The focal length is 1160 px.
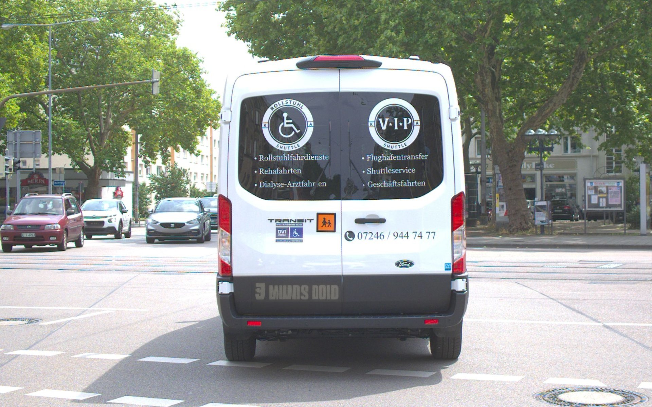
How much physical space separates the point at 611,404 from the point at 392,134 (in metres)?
2.45

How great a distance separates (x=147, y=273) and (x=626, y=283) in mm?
8357

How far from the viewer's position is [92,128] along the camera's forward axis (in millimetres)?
77641

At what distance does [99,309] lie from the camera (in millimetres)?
14736

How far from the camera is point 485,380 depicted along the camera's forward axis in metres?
9.02

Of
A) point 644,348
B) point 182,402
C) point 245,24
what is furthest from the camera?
point 245,24

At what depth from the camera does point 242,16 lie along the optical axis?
148 feet

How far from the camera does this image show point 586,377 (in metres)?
9.18

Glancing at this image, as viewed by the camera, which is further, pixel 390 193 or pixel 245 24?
pixel 245 24

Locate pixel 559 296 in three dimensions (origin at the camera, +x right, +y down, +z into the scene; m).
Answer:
(3.12, 1.29, 15.45)

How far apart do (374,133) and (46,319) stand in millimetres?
6699

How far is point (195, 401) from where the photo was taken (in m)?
8.33

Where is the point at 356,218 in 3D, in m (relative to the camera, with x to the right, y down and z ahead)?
(0.24, 0.14, 8.71)

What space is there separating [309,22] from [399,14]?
503 centimetres

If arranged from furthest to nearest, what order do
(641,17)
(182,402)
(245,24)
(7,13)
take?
1. (7,13)
2. (245,24)
3. (641,17)
4. (182,402)

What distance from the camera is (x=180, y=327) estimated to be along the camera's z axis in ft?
41.7

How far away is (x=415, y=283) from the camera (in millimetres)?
8534

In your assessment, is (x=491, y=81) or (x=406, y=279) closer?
(x=406, y=279)

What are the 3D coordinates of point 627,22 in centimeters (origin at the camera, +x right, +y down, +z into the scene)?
(1151, -666, 4408)

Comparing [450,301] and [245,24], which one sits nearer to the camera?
[450,301]

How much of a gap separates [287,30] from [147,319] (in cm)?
3011

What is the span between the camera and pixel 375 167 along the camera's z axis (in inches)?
339

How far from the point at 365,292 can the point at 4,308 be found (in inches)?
314
